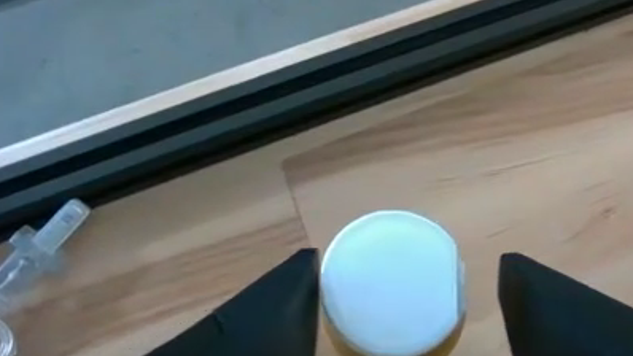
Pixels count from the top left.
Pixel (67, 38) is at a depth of 4.4 feet.
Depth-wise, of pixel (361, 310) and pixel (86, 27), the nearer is pixel (361, 310).
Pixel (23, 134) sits 4.1 feet from the camera.
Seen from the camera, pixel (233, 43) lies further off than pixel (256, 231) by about 3.6 feet.
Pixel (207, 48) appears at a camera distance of 4.2 feet.
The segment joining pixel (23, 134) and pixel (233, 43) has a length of 1.7 feet.
